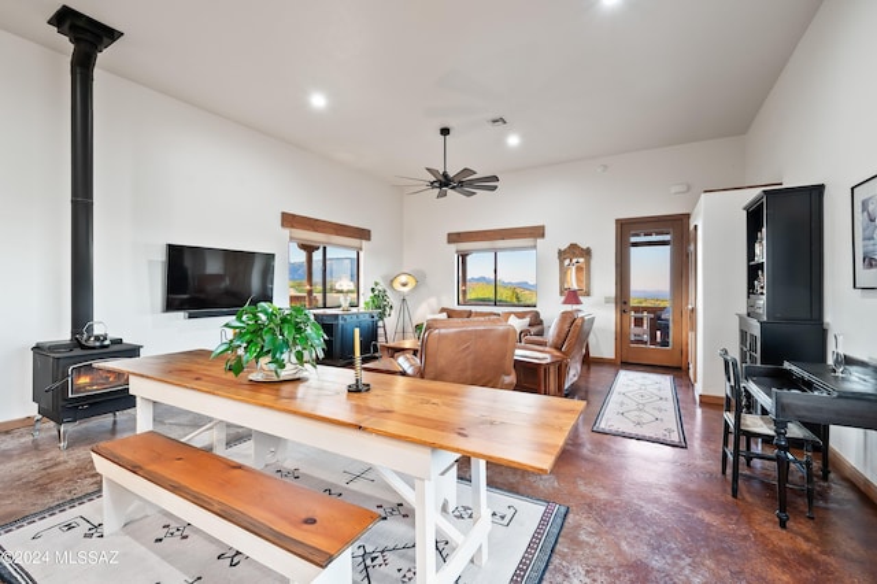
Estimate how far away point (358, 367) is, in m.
1.775
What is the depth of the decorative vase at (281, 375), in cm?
195.4
